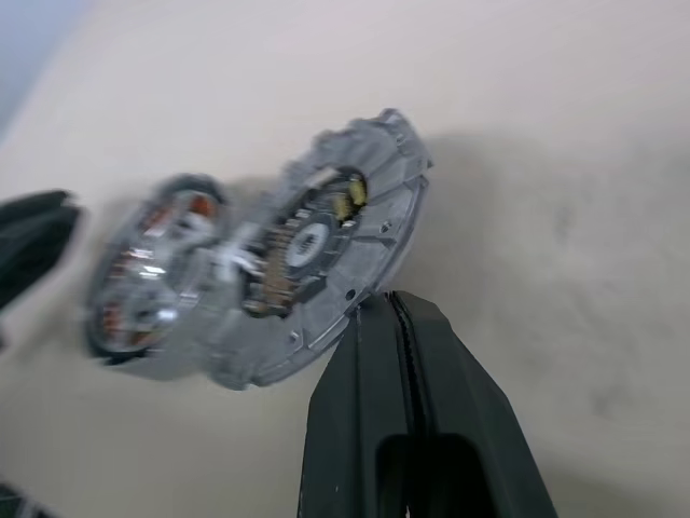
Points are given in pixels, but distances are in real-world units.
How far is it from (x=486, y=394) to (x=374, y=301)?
2.9 cm

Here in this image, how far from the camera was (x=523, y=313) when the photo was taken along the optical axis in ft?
0.393

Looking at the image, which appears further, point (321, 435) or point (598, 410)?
point (598, 410)

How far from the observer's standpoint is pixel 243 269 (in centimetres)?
12.8

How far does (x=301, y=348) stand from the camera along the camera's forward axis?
0.115 meters

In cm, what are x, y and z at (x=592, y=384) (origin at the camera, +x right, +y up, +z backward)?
(6.3, -3.1, -10.5)

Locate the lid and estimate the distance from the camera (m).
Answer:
(322,248), 0.125 m

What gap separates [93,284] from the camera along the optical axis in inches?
8.30

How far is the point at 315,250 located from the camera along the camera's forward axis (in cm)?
12.6

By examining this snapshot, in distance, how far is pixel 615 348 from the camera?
0.106 metres

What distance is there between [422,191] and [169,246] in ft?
0.436

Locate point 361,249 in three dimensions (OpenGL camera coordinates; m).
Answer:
(0.006, 0.003, -0.116)

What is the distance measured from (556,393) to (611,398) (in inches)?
0.47

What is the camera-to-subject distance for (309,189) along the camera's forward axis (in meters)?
0.135

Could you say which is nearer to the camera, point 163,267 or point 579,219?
point 579,219

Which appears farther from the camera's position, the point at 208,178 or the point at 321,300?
the point at 208,178

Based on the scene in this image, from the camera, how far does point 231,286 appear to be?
126 mm
